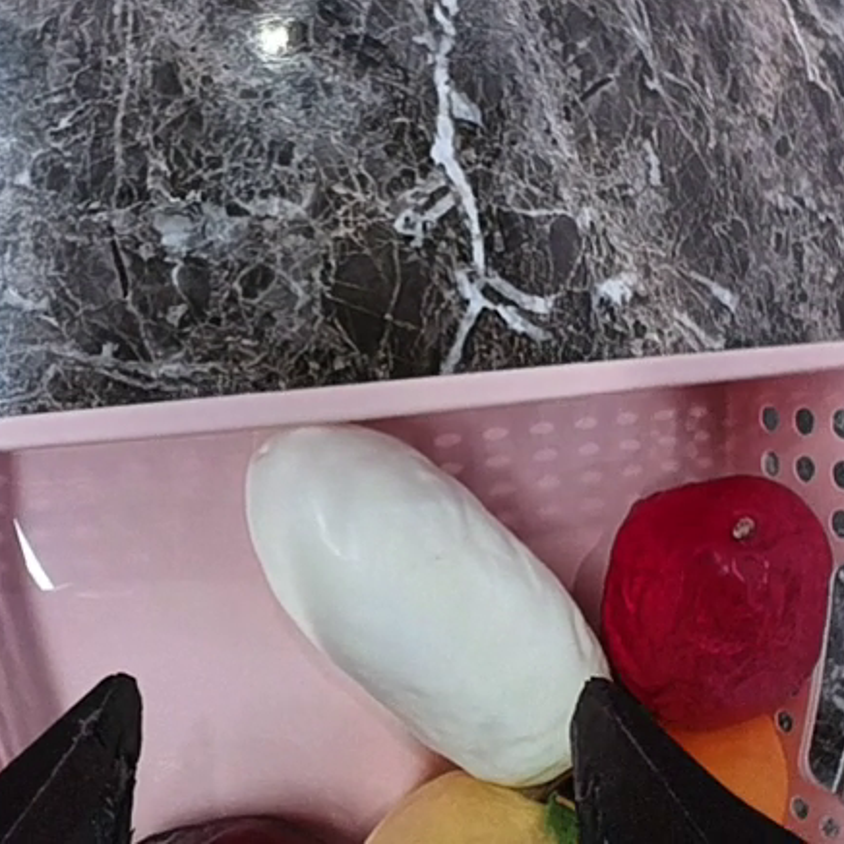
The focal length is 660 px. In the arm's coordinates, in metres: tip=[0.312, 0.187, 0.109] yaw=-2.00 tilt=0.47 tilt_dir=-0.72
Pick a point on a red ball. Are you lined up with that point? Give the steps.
Red ball: pixel (711, 593)
Going straight down, the gripper lands at: (326, 609)
Gap right in the picture ≈ 0.091 m
Gap up in the picture ≈ 0.001 m
Picture right, in the arm's axes = (cos(yaw), sin(yaw)) = (cos(-2.00), sin(-2.00)) = (-0.416, -0.909)
Picture up, in the arm's axes = (-sin(yaw), cos(yaw)) = (0.909, -0.416)
Move = gap right · picture right + gap up · picture up = 0.091 · (-0.416, -0.909) + 0.001 · (0.909, -0.416) = (-0.037, -0.083) m
Target = tip + move = (0.312, 0.187) + (-0.037, -0.083) = (0.275, 0.104) m
Distance to move = √((-0.037)² + (-0.083)²) = 0.091 m
Lined up (within 0.02 m)? 0.091 ≥ 0.02, so no
